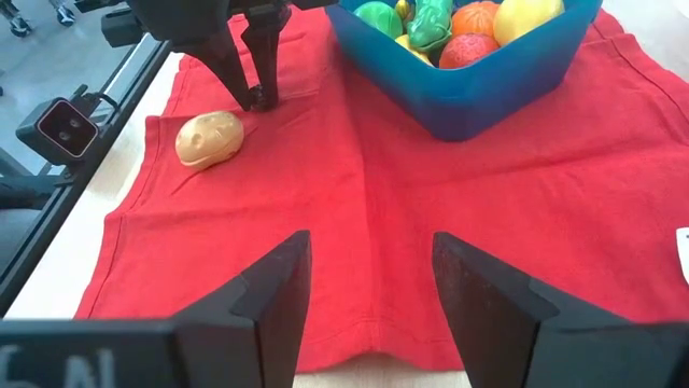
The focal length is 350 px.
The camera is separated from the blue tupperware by eight inches.
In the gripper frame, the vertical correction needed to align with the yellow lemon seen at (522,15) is three inches up.
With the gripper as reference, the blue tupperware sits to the right.
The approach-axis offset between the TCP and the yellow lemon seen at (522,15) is six inches.
